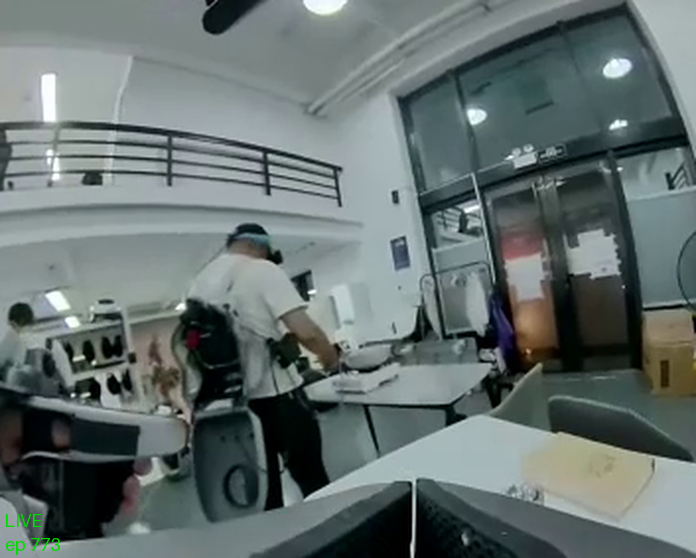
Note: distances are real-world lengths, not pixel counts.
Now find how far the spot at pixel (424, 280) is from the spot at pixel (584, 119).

2.91 m

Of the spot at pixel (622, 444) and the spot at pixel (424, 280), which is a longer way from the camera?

The spot at pixel (424, 280)

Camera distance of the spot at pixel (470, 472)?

0.52 m

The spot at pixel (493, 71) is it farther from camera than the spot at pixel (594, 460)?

Yep

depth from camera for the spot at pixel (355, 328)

4.48 m

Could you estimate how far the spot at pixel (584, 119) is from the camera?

2.72 m

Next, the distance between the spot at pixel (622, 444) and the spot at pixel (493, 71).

4.72 m

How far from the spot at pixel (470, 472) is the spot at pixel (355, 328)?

3.97 m

